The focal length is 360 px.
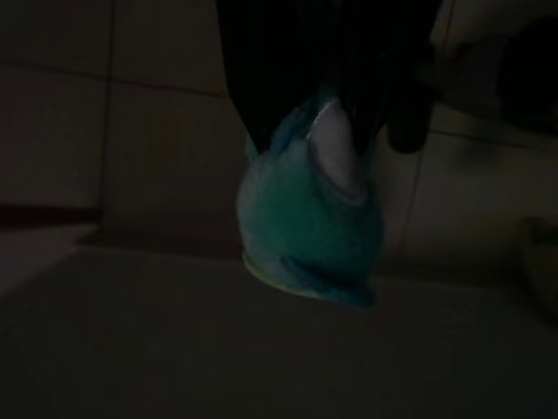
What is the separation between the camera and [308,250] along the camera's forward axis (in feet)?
0.230

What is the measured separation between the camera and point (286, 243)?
7.2 centimetres

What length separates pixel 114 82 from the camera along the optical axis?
2.183 feet

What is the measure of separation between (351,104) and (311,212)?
0.84 inches

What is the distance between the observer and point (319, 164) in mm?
65

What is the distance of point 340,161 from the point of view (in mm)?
65

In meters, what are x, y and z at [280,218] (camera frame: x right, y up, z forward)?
(0.000, -0.002, 0.071)

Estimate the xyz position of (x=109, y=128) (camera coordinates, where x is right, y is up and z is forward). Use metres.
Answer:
(-0.320, 0.153, 0.679)

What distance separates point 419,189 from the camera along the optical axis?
0.723m

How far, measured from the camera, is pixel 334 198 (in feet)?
0.216

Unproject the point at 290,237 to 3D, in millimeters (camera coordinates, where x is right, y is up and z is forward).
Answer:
(2, -6, 71)

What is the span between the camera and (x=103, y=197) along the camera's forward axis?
696mm

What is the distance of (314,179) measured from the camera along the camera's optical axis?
0.213 feet
